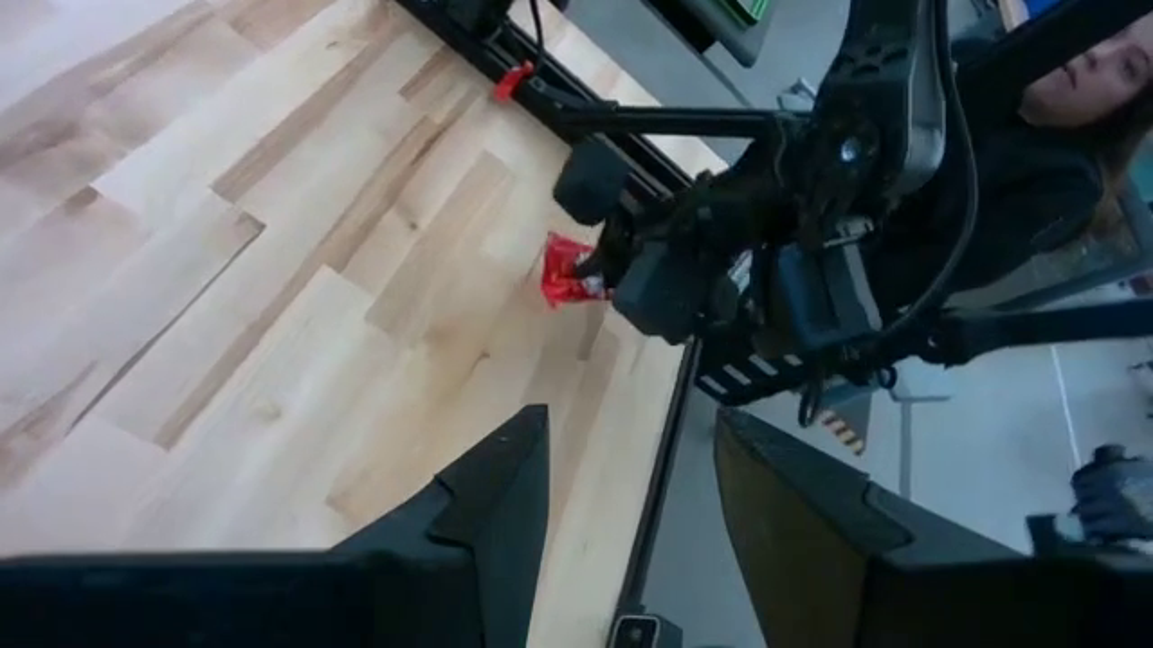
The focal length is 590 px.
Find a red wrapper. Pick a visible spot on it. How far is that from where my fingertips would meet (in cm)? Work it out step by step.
Where the fingertips would meet: pixel (635, 431), depth ≈ 11.0 cm
Red wrapper: pixel (566, 288), depth ≈ 48.5 cm
Forward = object depth - fingertip depth = 48.5 - 11.0 = 37.5 cm
Right of the fingertips ≈ -2.3 cm
Down from the fingertips ≈ -5.3 cm
Straight-line distance = √(forward² + right² + down²) = √(37.5² + (-2.3)² + (-5.3)²) = 37.9 cm
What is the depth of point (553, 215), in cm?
56.6
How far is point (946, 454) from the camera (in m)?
2.675
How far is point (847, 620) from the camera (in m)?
0.063
